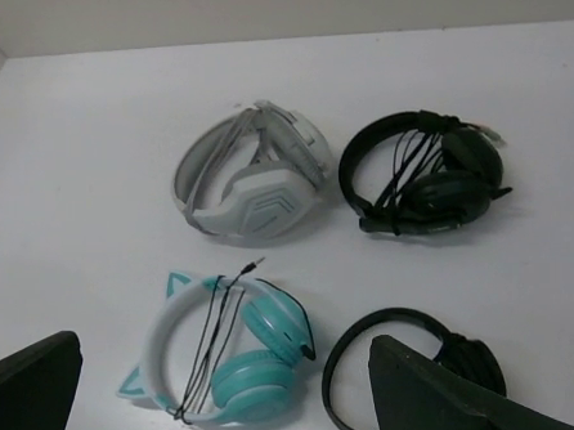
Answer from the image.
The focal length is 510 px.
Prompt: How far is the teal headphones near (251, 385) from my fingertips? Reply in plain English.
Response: The gap is 0.363 m.

